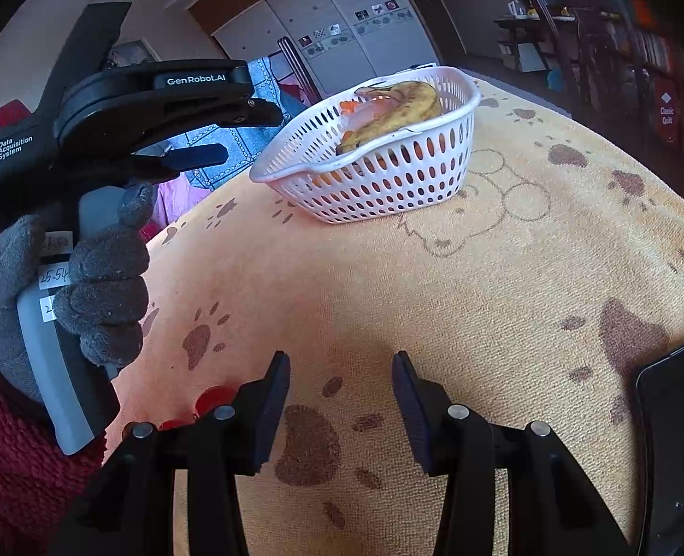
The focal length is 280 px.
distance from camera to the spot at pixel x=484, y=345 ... 115 mm.
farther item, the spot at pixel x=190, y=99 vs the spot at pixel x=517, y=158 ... The spot at pixel x=517, y=158.
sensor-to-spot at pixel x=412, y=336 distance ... 136 mm.
